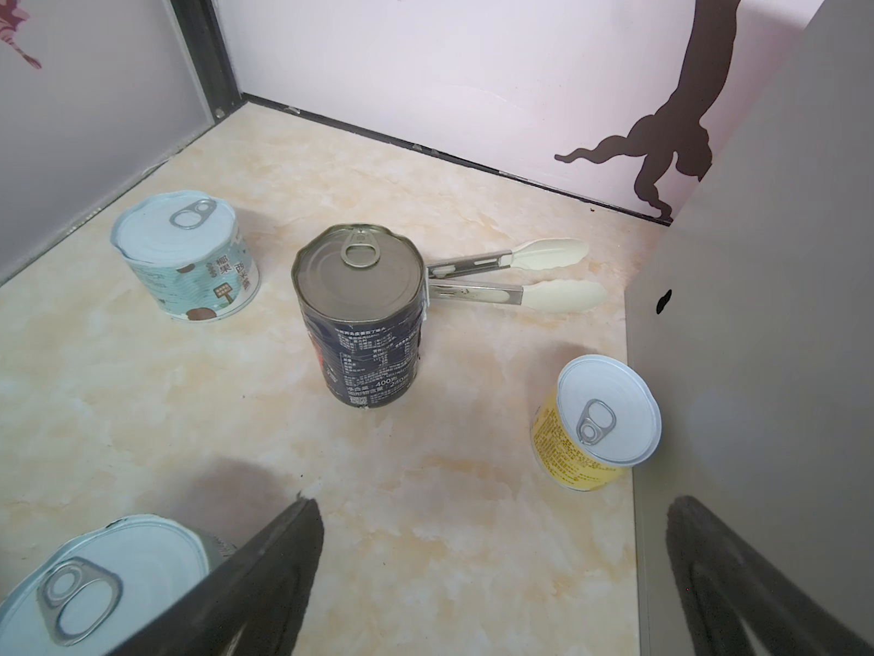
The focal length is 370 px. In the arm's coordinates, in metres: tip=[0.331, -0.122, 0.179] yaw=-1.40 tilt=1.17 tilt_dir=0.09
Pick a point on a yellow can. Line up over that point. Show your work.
Yellow can: at (599, 422)
Going straight down, the gripper lands at: (433, 591)
Error right in the picture: about 0.097 m
Error up in the picture: about 0.081 m
Picture right, in the arm's axes = (cos(yaw), sin(yaw)) = (cos(-1.40), sin(-1.40)) = (0.170, -0.985)
Picture up, in the arm's axes = (-sin(yaw), cos(yaw)) = (0.985, 0.170)
Move = error right * picture right + error up * picture up = 0.097 * (0.170, -0.985) + 0.081 * (0.985, 0.170) = (0.096, -0.082) m
Target = tip + move = (0.331, -0.122) + (0.096, -0.082) = (0.427, -0.204) m
Distance to move = sqrt(0.096^2 + (-0.082)^2) = 0.126 m
Lined up before the move (within 0.02 m)? 0.126 >= 0.02, so no
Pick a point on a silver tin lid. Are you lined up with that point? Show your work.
Silver tin lid: at (359, 271)
Going straight down, the gripper lands at: (433, 591)
Error right in the picture: about -0.065 m
Error up in the picture: about 0.136 m
Picture right, in the arm's axes = (cos(yaw), sin(yaw)) = (cos(-1.40), sin(-1.40)) = (0.170, -0.985)
Picture up, in the arm's axes = (-sin(yaw), cos(yaw)) = (0.985, 0.170)
Move = error right * picture right + error up * picture up = -0.065 * (0.170, -0.985) + 0.136 * (0.985, 0.170) = (0.123, 0.087) m
Target = tip + move = (0.331, -0.122) + (0.123, 0.087) = (0.454, -0.035) m
Distance to move = sqrt(0.123^2 + 0.087^2) = 0.151 m
Lined up (within 0.02 m)? 0.151 >= 0.02, so no
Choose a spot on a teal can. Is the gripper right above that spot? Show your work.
Teal can: at (176, 238)
Going straight down, the gripper lands at: (433, 591)
Error right in the picture: about -0.204 m
Error up in the picture: about 0.184 m
Picture right, in the arm's axes = (cos(yaw), sin(yaw)) = (cos(-1.40), sin(-1.40)) = (0.170, -0.985)
Picture up, in the arm's axes = (-sin(yaw), cos(yaw)) = (0.985, 0.170)
Move = error right * picture right + error up * picture up = -0.204 * (0.170, -0.985) + 0.184 * (0.985, 0.170) = (0.147, 0.232) m
Target = tip + move = (0.331, -0.122) + (0.147, 0.232) = (0.478, 0.110) m
Distance to move = sqrt(0.147^2 + 0.232^2) = 0.275 m
Lined up (within 0.02 m)? 0.275 >= 0.02, so no
